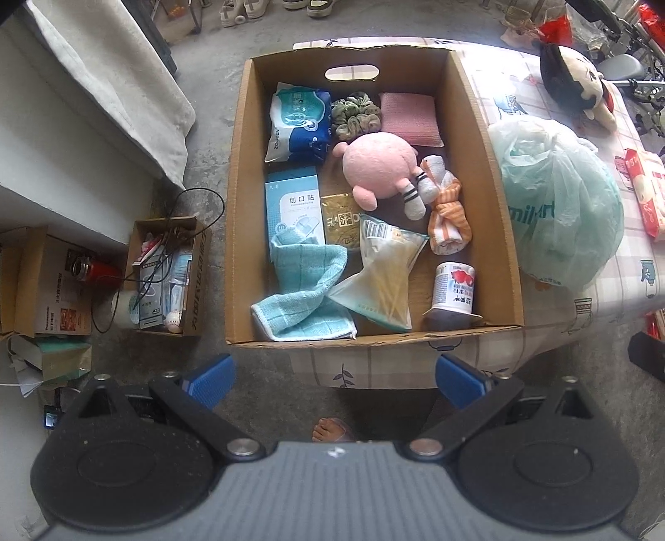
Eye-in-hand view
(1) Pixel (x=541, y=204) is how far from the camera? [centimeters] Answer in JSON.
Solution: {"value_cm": 29.1}
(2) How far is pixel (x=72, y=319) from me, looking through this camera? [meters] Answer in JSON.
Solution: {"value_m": 0.710}
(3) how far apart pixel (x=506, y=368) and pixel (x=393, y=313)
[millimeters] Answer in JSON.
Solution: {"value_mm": 203}
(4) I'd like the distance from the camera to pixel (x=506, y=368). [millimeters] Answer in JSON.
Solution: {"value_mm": 390}
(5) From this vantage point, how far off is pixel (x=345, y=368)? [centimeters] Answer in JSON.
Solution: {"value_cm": 39.0}
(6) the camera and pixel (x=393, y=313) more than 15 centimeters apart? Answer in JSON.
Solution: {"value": true}
